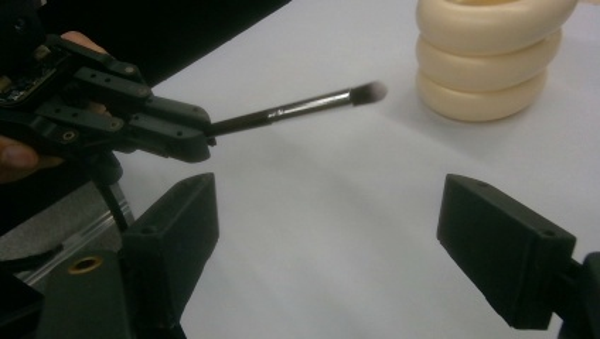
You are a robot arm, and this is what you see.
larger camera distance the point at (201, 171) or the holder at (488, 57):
The point at (201, 171).
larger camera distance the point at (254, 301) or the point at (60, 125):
The point at (254, 301).
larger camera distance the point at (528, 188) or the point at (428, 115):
The point at (428, 115).
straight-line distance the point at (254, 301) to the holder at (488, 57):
0.249 metres.
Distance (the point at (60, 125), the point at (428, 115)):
0.283 metres.
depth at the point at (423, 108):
0.299 metres.
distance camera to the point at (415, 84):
0.323 metres.
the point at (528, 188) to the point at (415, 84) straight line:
0.152 metres.
